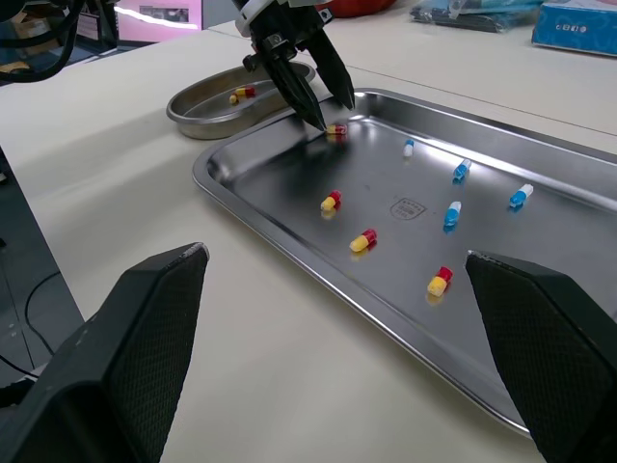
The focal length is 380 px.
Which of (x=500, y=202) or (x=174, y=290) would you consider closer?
(x=174, y=290)

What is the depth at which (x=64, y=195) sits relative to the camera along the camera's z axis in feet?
1.11

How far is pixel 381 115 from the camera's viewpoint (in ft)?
1.24

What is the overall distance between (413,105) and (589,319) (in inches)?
12.53

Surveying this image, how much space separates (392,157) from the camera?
32.9cm

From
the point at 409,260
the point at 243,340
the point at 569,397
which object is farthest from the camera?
the point at 409,260

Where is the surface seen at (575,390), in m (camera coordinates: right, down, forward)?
(0.045, 0.027, 0.063)

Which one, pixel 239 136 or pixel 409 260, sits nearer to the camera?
pixel 409 260

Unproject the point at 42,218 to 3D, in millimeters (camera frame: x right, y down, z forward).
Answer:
(-224, -12, 312)

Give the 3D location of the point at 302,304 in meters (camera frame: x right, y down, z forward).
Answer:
(-0.005, 0.042, 0.220)

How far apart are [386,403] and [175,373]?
0.12 meters

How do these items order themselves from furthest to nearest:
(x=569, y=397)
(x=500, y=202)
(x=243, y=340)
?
(x=500, y=202), (x=243, y=340), (x=569, y=397)

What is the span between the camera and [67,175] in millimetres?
370

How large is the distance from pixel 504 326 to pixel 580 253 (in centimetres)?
18.6

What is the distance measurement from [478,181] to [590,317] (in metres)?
0.24

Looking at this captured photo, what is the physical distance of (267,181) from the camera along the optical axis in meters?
0.32

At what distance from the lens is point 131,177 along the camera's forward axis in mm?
354

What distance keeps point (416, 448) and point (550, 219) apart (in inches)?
7.06

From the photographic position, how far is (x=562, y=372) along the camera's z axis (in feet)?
0.21

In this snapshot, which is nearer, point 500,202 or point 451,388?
point 451,388

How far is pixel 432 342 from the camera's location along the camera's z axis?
16.4 centimetres

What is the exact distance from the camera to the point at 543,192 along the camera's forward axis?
0.27 meters

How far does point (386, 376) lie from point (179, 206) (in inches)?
8.41
